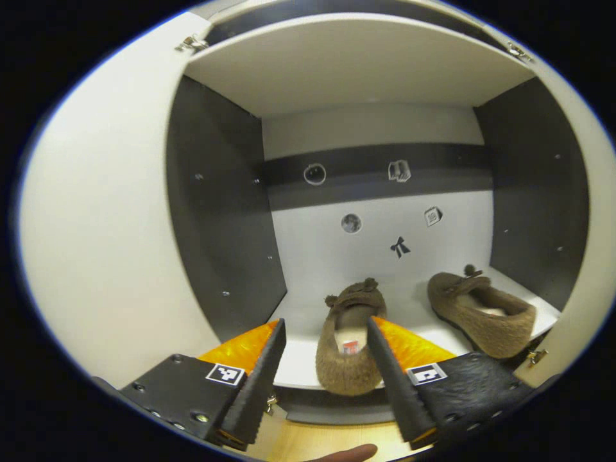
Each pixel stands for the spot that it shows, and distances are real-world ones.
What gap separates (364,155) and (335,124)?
9.6 centimetres

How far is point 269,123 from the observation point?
1.235 feet

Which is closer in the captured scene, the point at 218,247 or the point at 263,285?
the point at 218,247

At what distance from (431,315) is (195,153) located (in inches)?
15.80

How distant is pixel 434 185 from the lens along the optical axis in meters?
0.34

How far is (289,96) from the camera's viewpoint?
29.0cm

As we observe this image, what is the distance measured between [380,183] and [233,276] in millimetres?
308

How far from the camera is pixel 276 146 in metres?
0.38

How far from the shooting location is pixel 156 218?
13.0 cm

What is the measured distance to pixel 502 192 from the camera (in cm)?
26.1

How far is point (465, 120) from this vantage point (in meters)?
0.29

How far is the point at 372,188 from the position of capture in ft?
1.19

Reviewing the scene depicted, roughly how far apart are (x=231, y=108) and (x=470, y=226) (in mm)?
516

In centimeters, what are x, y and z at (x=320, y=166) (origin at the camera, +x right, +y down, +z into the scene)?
(2.2, -14.0, 37.4)

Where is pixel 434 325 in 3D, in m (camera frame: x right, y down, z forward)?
(0.175, 0.155, 0.222)

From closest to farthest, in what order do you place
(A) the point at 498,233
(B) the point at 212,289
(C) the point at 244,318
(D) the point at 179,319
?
1. (D) the point at 179,319
2. (B) the point at 212,289
3. (C) the point at 244,318
4. (A) the point at 498,233

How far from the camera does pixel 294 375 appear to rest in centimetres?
18.5

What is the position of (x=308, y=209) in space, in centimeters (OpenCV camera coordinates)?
(0.0, -4.7, 39.3)

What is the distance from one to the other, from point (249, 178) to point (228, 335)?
27.0cm

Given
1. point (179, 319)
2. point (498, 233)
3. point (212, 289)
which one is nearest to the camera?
point (179, 319)

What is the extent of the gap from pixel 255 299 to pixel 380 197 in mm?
297

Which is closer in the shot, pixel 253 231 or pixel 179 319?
pixel 179 319

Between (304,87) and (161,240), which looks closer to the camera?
(161,240)
